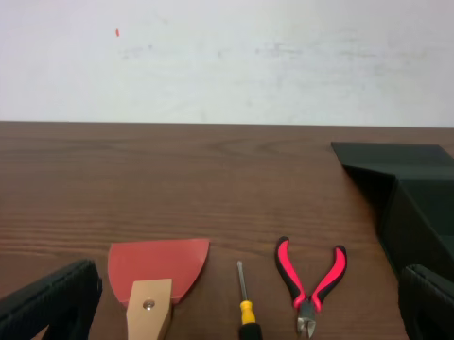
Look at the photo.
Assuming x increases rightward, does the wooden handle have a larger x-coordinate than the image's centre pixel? no
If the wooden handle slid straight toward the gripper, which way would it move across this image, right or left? right
